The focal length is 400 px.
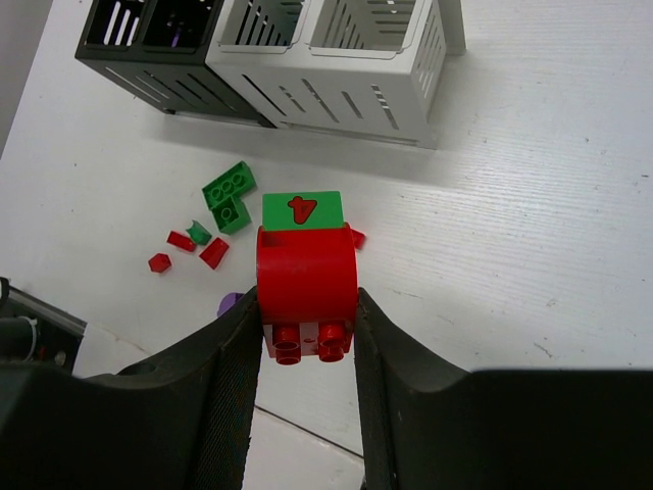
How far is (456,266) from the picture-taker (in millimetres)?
364

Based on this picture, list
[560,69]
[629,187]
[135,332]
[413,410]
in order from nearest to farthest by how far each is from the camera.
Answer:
[413,410], [629,187], [560,69], [135,332]

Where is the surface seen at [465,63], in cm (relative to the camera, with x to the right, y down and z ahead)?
(13.7, -18.4, 39.0)

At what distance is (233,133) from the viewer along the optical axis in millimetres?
491

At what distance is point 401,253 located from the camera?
385mm

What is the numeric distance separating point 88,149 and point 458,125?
0.536 meters

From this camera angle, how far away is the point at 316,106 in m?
0.371

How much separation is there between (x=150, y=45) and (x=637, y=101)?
0.444 metres

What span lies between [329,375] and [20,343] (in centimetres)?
43.7

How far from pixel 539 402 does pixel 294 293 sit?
0.101m

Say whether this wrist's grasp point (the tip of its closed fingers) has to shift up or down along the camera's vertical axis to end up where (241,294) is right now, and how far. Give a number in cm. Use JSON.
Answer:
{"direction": "down", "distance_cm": 2.9}

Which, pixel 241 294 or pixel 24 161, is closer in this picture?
pixel 241 294

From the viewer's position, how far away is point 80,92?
63.1 centimetres

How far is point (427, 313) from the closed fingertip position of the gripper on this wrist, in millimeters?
243

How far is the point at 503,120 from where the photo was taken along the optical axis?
368mm

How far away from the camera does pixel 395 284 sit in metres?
0.384

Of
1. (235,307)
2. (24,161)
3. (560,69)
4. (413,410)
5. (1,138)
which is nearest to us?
(413,410)

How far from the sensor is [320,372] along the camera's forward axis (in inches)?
15.72

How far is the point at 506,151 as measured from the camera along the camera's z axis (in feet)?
1.188

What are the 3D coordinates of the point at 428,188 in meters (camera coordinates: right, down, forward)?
(0.098, -0.061, 0.386)

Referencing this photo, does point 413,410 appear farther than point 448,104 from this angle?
No

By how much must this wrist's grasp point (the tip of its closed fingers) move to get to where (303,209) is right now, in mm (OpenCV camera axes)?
(-3, -32, 2)

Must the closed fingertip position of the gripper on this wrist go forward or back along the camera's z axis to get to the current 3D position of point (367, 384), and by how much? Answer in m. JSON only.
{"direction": "back", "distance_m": 0.053}

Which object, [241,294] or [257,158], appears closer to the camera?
[241,294]

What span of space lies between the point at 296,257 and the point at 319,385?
0.298 meters

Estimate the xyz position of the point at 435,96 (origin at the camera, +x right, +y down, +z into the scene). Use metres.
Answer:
(0.108, -0.154, 0.396)

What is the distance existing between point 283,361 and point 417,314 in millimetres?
244
